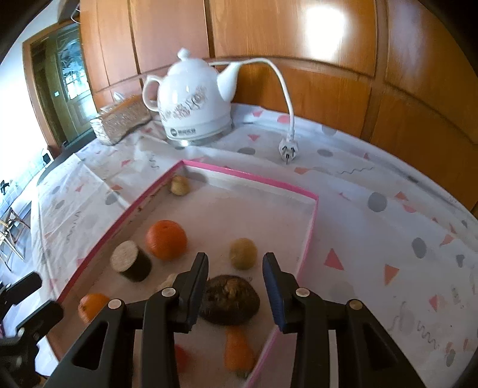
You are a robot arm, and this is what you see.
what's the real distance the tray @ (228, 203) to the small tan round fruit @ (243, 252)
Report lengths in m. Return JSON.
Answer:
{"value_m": 0.081}
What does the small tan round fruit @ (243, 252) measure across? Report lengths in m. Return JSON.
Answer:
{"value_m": 0.024}
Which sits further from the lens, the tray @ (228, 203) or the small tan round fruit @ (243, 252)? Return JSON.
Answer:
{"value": "tray"}
